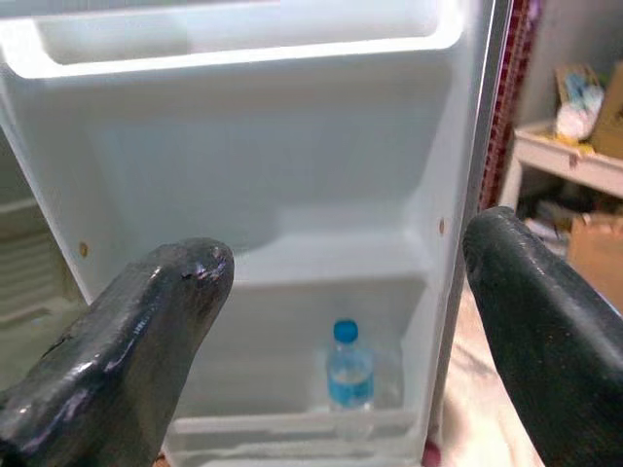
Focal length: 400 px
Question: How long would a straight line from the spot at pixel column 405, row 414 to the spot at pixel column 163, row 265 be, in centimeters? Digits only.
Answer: 53.8

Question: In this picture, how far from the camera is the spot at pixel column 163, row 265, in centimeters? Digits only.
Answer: 7.5

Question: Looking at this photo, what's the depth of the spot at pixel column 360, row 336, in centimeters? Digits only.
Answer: 48.3

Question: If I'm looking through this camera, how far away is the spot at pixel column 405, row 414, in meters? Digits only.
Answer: 0.529

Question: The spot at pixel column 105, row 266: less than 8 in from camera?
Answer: No.

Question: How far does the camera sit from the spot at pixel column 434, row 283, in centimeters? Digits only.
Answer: 40.6

